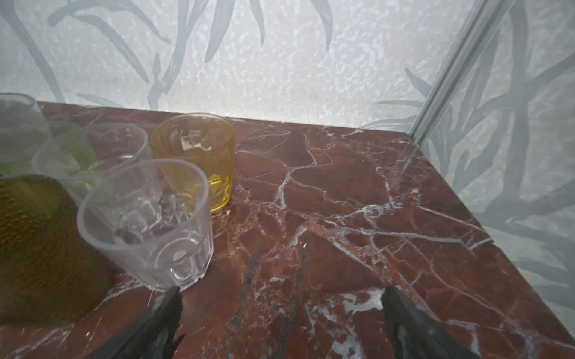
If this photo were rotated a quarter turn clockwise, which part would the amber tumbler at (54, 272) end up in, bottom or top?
top
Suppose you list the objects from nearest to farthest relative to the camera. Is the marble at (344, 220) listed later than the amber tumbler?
yes
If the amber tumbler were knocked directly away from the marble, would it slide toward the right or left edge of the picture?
left
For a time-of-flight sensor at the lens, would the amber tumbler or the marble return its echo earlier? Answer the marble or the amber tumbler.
the amber tumbler
